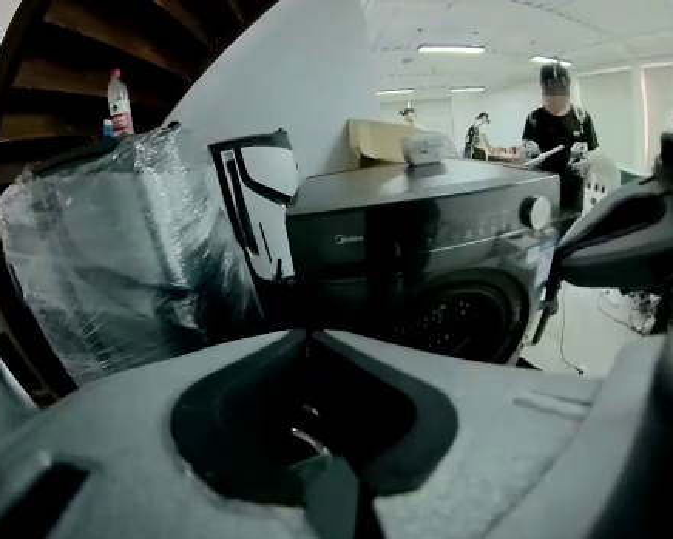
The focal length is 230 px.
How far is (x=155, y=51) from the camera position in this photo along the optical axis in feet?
2.254

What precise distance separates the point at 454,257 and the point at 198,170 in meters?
0.676

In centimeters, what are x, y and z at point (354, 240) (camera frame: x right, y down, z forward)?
(3.1, -4.9, 39.6)

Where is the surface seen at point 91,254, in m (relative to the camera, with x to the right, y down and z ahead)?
(-0.532, -0.003, 0.356)

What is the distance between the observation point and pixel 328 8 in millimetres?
1043

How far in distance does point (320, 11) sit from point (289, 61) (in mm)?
483

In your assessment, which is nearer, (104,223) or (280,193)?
(104,223)

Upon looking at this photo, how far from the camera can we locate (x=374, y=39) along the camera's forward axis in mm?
2715

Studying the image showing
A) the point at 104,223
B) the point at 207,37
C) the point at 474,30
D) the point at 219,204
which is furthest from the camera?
the point at 474,30

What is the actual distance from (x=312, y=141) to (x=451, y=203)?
1.440 m

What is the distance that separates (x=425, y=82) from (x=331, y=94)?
187.10 inches

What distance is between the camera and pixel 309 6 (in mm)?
1012

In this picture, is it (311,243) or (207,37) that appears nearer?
(311,243)

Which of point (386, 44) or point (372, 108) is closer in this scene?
point (372, 108)

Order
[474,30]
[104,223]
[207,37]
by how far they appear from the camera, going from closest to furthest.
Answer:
1. [104,223]
2. [207,37]
3. [474,30]

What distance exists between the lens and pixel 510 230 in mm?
408

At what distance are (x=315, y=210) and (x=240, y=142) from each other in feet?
3.204

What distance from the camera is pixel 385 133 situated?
114.0cm

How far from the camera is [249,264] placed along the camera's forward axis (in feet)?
4.279

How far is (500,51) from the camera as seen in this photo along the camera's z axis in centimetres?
299.2

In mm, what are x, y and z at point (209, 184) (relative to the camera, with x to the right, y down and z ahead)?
(-389, -249, 611)

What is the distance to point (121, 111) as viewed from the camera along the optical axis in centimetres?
38.9

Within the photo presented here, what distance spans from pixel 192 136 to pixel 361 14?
5.762 ft
